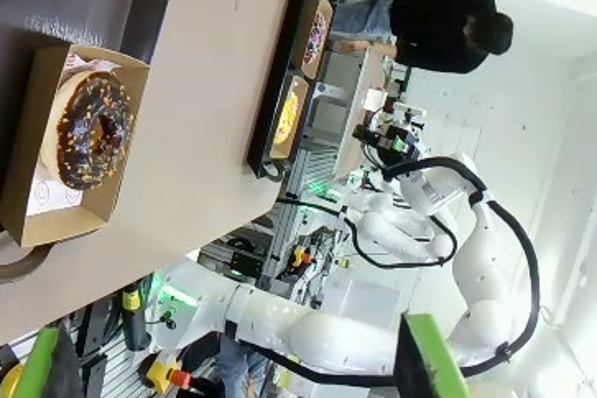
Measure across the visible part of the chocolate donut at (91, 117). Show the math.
Physical size ≈ 8.9 cm
Edge pixels: (74, 188), (102, 73)
Apparent size = √((102 - 74)² + (188 - 73)²) = 118 px
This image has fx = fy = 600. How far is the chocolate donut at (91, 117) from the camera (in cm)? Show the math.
Depth = focal length · physical size / apparent size = 600 · 8.9 / 118 = 45.3 cm
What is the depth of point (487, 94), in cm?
480.1
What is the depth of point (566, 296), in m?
3.844
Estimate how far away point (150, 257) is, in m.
0.709
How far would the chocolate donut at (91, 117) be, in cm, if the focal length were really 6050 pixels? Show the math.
Depth = focal length · physical size / apparent size = 6050 · 8.9 / 118 = 456.3 cm
